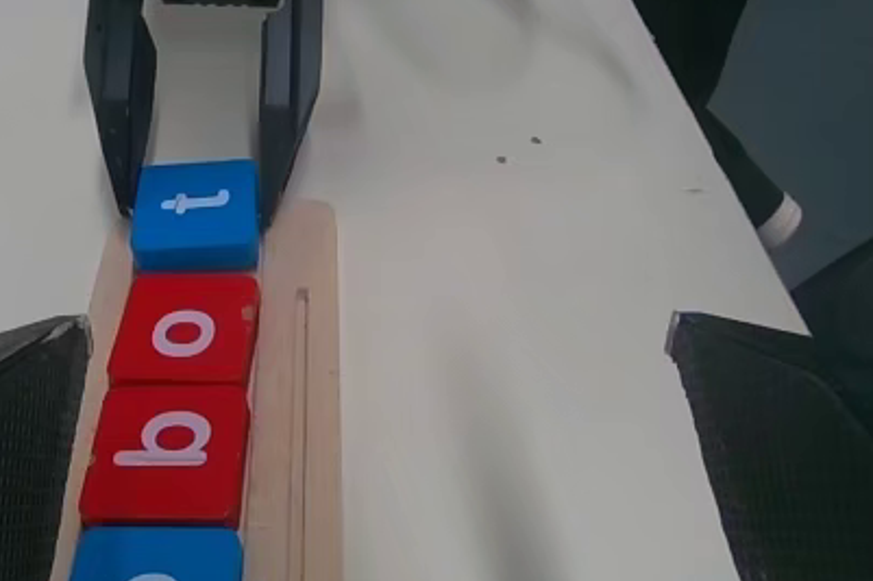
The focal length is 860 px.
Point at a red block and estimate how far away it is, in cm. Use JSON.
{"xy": [188, 327], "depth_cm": 19.0}
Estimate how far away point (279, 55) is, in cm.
22.0
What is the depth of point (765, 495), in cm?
8.3
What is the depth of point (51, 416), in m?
0.09
